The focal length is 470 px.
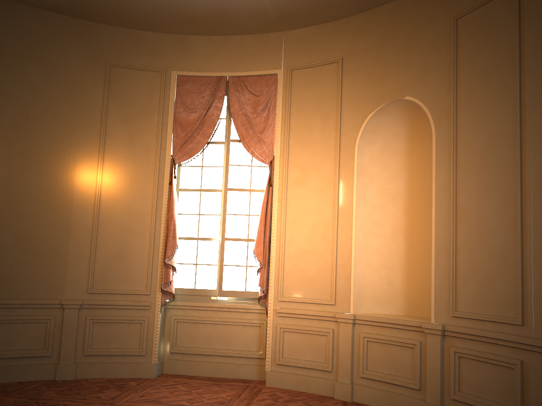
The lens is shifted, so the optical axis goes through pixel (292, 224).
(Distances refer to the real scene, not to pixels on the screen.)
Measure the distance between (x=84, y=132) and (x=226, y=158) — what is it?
5.58ft

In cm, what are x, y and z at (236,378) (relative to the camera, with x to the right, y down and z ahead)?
(-67, 186, 565)

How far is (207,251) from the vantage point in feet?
19.3

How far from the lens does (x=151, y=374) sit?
5.50 m

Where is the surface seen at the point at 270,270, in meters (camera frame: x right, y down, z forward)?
(-0.26, 0.54, 5.49)

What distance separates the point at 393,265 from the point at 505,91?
212 cm

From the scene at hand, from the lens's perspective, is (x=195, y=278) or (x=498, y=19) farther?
(x=195, y=278)

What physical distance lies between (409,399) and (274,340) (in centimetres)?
166

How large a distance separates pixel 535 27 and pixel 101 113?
4676mm

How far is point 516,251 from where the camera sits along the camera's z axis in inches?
145

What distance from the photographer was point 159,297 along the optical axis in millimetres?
5616

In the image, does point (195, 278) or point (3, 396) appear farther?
point (195, 278)

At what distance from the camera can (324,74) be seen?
549 cm

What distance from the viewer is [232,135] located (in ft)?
19.4

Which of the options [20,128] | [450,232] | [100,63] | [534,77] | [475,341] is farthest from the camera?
[100,63]

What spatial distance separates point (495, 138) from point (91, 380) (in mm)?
4880

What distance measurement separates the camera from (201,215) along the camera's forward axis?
595cm

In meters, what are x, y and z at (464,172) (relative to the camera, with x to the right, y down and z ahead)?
(1.54, -0.47, 4.21)

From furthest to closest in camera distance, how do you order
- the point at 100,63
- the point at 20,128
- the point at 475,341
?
the point at 100,63
the point at 20,128
the point at 475,341

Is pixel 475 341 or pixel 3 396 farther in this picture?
pixel 3 396

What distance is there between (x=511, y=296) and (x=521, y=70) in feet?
5.94

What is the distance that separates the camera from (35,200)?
5.33m

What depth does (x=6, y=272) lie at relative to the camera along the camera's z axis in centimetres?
513
